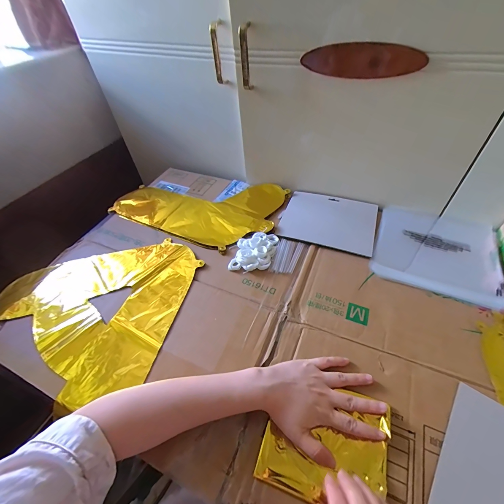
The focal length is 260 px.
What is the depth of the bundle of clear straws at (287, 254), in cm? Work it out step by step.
Opposite edges: (293, 241), (281, 273)
Actual size ≈ 6.7 cm
Size in the image = sqrt((293 - 281)^2 + (273 - 241)^2) = 34 px
Distance = focal length * actual size / size in the image = 260 * 6.7 / 34 = 51.2 cm
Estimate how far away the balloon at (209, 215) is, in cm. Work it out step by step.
Opposite edges: (109, 209), (280, 206)
Actual size ≈ 41.8 cm
Size in the image = sqrt((280 - 109)^2 + (209 - 206)^2) = 171 px
Distance = focal length * actual size / size in the image = 260 * 41.8 / 171 = 63.6 cm
